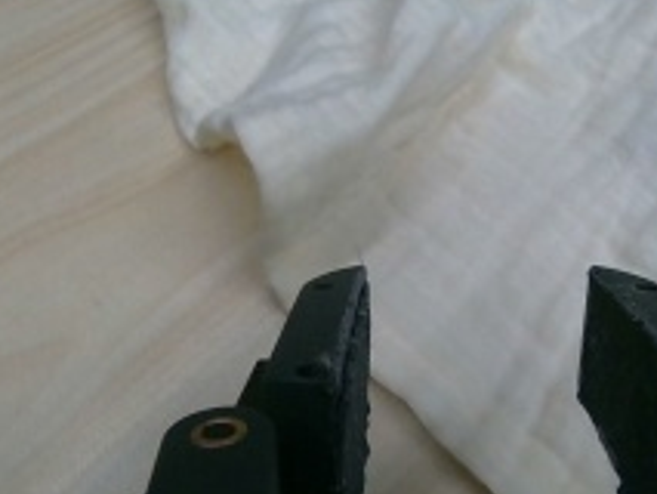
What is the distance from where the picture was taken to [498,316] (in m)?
0.16

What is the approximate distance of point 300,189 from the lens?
0.588 ft

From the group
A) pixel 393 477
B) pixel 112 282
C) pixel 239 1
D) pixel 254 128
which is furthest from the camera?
pixel 239 1

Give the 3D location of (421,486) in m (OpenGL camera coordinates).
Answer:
(0.020, -0.052, -0.141)

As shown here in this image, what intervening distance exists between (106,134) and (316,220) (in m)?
0.06

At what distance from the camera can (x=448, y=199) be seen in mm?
175

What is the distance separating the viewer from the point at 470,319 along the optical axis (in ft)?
0.52

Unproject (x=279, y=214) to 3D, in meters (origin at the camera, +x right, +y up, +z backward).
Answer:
(-0.012, 0.008, -0.176)

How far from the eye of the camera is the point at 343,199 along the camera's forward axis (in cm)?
17.7

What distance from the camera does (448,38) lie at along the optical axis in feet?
0.66

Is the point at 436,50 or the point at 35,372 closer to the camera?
the point at 35,372

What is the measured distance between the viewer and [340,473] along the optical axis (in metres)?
0.08

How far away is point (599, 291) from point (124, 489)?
108mm

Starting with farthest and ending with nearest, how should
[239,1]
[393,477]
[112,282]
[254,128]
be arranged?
[239,1] → [254,128] → [112,282] → [393,477]

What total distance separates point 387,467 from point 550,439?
0.122ft

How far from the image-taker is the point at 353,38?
204 millimetres

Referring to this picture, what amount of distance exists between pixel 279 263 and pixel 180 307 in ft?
0.08

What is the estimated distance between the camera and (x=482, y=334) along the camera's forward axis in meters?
0.16

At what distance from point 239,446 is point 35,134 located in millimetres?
150

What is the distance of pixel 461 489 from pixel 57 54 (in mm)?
164

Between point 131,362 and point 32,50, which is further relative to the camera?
point 32,50

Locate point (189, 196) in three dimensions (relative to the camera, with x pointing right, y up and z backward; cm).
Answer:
(-3.5, 1.3, -18.0)
